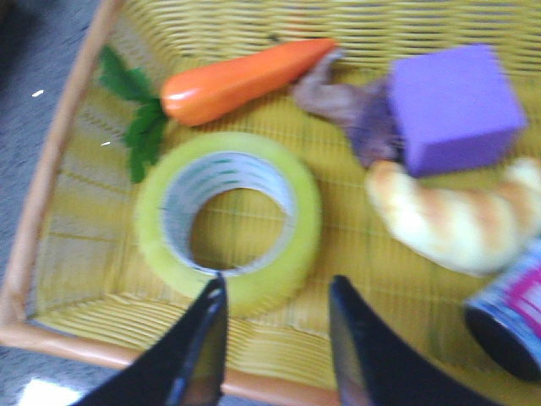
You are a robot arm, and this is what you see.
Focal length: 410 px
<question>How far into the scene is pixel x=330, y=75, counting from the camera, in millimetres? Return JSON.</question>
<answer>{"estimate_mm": 325}</answer>
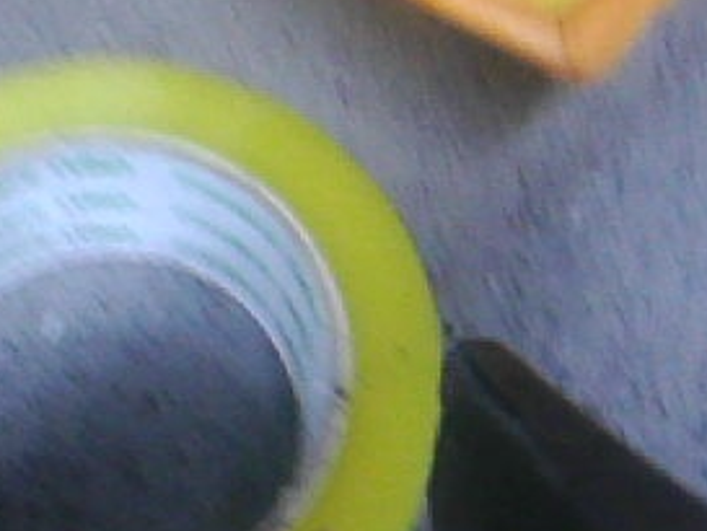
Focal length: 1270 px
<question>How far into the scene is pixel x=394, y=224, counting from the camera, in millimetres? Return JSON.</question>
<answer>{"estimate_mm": 249}</answer>
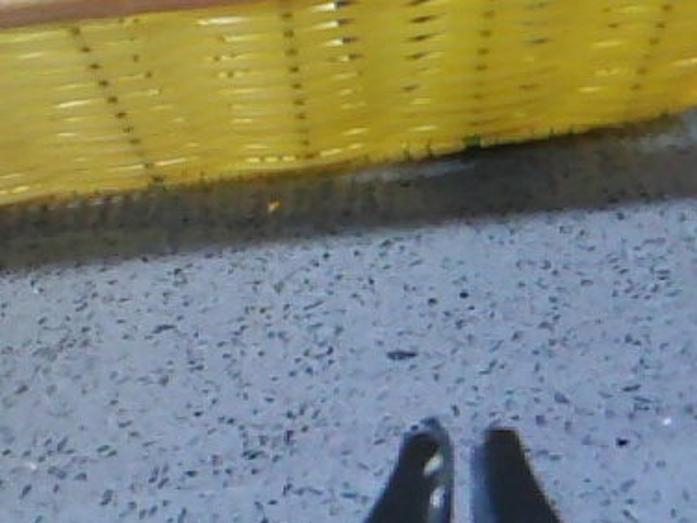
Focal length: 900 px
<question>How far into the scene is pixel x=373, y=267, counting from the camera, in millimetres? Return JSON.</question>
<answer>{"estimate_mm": 219}</answer>
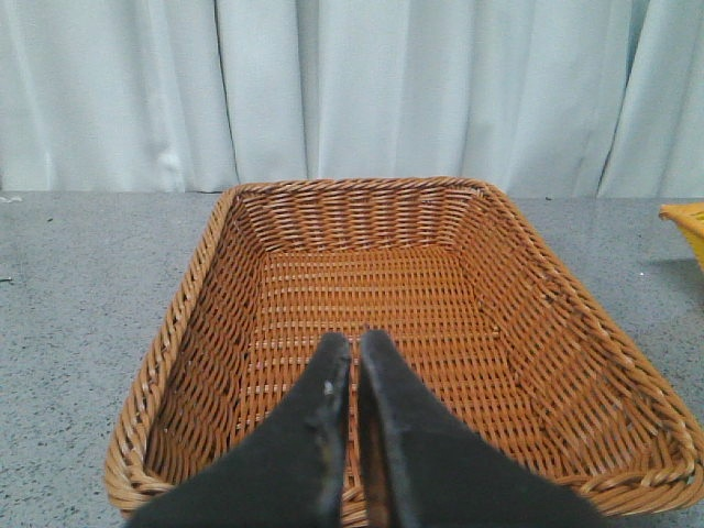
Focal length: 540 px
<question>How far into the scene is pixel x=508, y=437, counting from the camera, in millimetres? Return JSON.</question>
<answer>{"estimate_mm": 295}</answer>
